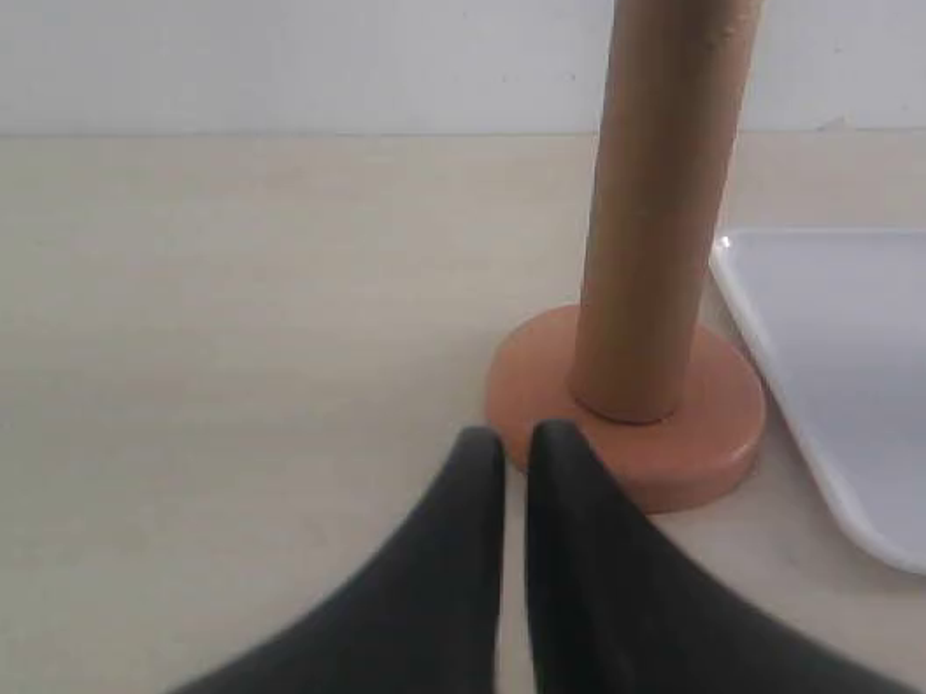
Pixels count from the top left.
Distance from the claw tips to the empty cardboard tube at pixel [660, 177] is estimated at 20.2 centimeters.
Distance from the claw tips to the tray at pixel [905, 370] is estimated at 37.6 centimeters.
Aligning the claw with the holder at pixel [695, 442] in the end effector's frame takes 7.4 centimeters to the right and 11.3 centimeters down.
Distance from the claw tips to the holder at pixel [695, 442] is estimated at 25.6 centimeters.
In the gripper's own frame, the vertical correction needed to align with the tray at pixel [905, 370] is 11.8 centimeters down.
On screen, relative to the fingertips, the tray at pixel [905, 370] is higher.
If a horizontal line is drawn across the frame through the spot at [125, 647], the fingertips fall above it.
